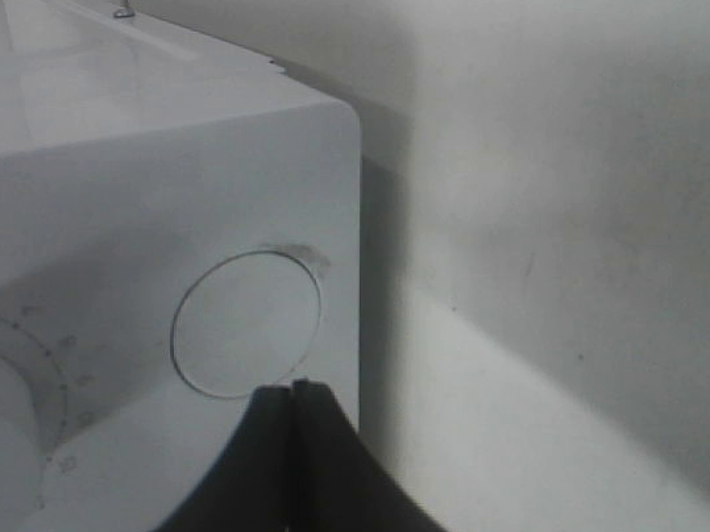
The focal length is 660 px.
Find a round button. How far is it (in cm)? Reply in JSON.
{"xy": [246, 320], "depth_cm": 13.7}
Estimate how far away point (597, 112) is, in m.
0.104
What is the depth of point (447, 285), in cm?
14.9
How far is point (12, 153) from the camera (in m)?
0.106
